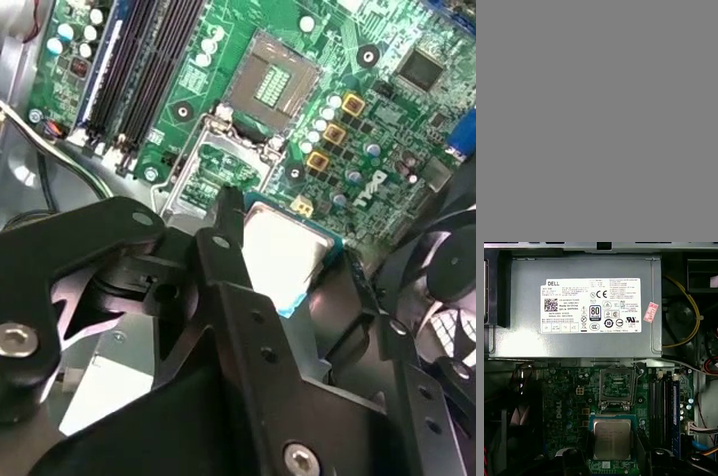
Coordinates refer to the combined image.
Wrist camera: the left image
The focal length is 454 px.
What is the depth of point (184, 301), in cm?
10.9
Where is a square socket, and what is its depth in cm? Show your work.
Pixel: (280, 81)
Edges: (253, 117), (291, 50)
Size in the image = sqrt((291 - 253)^2 + (117 - 50)^2) = 77 px
Actual size: about 4.0 cm
Distance = focal length * actual size / size in the image = 454 * 4.0 / 77 = 23.6 cm
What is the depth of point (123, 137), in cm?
26.1
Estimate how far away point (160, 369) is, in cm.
10.3
